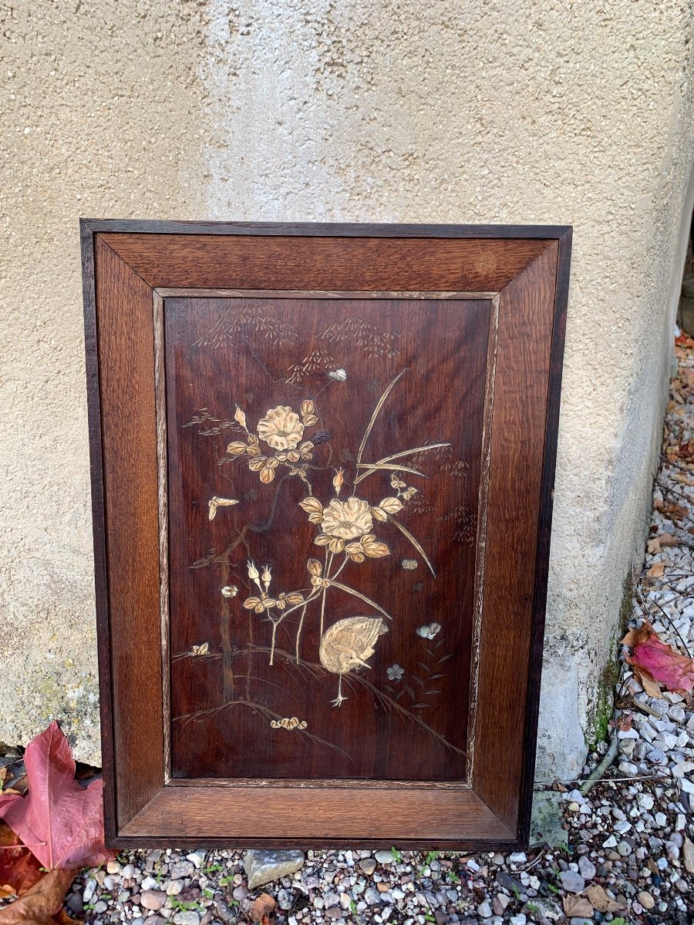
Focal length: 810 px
1. Guess how far the gray stone @ (x=270, y=866) is from the lens. [m] Leave out the unit.
0.802
2. Depth to the framed decorative panel @ (x=322, y=526), please. [m] Leave out the unit.
0.800
3. From the camera, how far is the inner wooden panel @ (x=323, y=533)? [m] Leave out the unit.
0.802
4. Give me the depth of the spot at pixel (x=473, y=51). [m] Leave out the unit.
0.735
5. Please tell me the depth of the spot at pixel (x=491, y=499) as seen from the camera. [m] Leave out the unit.
0.790
6. What's the camera depth reading for the spot at pixel (x=98, y=133)? [m] Leave out the unit.
0.764
